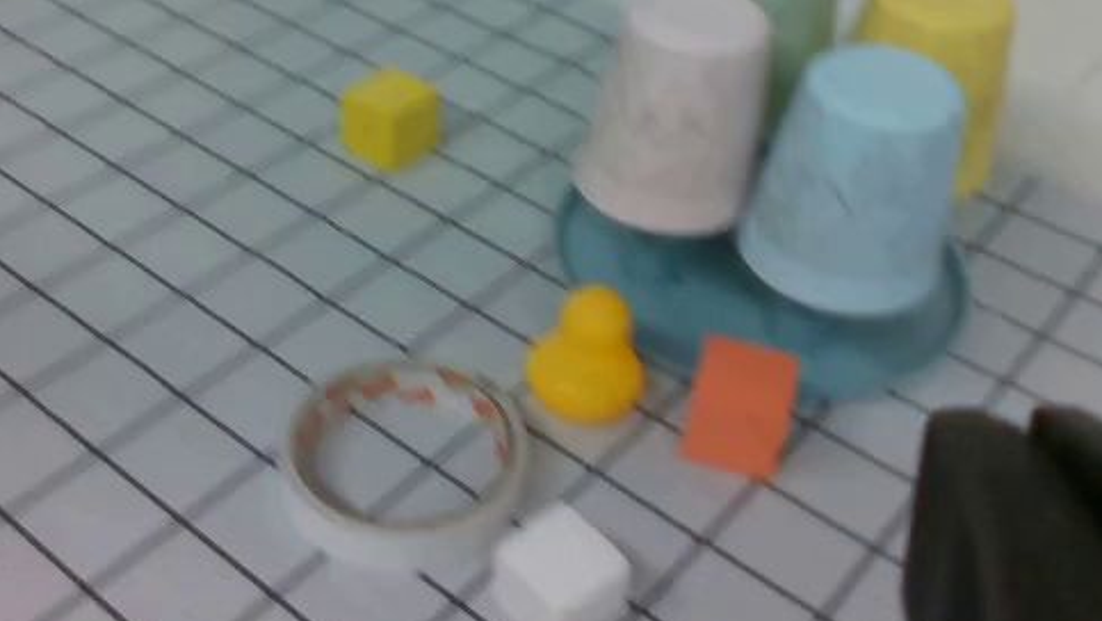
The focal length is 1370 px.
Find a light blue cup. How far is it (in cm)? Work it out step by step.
Location: (845, 227)
Edges: (834, 314), (867, 46)
Size in pixels = √((867 - 834)² + (314 - 46)²) = 270 px
True size ≈ 9.7 cm
Distance from the camera = focal length · true size / size in pixels = 1370 · 9.7 / 270 = 49.2 cm
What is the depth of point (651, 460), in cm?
50.9
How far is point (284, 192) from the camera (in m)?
0.63
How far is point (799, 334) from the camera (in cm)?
55.7
